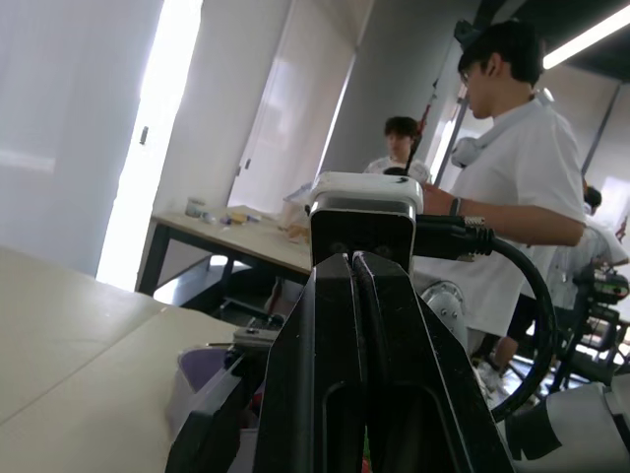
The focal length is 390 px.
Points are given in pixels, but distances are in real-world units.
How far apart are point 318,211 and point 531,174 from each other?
90.0 centimetres

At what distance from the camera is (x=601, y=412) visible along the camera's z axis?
29.1 cm

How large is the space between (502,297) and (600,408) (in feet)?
2.294

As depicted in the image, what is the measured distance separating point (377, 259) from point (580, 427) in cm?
31.9

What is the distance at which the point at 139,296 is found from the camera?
72.0 centimetres

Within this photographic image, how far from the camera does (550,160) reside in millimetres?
880

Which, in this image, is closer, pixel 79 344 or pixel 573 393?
pixel 573 393

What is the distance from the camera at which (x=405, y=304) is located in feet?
0.223

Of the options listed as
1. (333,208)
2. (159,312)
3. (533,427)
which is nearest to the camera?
(333,208)

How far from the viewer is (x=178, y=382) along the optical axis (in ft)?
1.328

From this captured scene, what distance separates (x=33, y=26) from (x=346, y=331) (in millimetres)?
1123

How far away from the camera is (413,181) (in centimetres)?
15.5

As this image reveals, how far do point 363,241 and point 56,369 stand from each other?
0.473 metres

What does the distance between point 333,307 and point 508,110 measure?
1132 mm

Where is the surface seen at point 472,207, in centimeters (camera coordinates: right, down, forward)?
(35.0, -6.5, 86.3)

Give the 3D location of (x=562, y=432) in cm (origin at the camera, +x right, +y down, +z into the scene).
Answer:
(19.5, 15.4, 30.1)

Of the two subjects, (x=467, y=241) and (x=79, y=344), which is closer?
(x=467, y=241)

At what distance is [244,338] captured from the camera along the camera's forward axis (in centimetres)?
15.9

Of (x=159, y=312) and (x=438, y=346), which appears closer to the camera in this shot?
(x=438, y=346)

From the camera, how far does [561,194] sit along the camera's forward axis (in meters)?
0.859

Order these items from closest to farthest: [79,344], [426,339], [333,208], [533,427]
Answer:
[426,339]
[333,208]
[533,427]
[79,344]

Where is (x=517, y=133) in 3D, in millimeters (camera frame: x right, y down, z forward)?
(493, -252, 938)

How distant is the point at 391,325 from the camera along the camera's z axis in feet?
0.209
